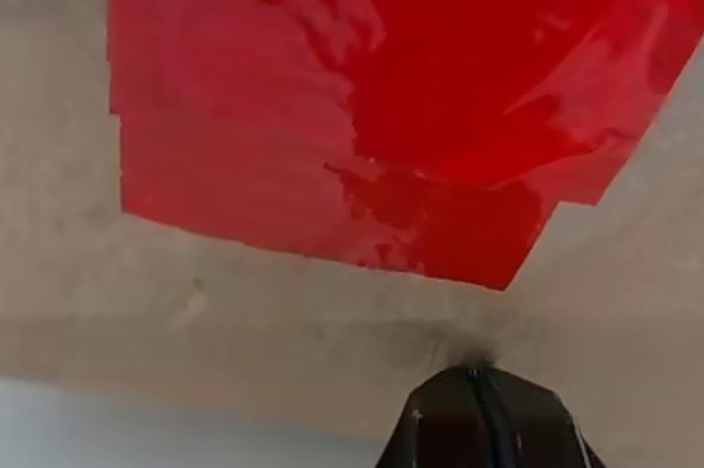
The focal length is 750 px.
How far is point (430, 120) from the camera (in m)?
0.060
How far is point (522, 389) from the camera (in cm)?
7.6
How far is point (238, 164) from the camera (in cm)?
6.5
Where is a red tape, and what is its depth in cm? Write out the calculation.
Position in the image: (419, 59)
Edge pixels: (111, 86), (672, 86)
Apparent size = 672 - 111 = 561 px
Real size ≈ 4.5 cm
Distance from the camera = focal length * real size / apparent size = 750 * 4.5 / 561 = 6.0 cm
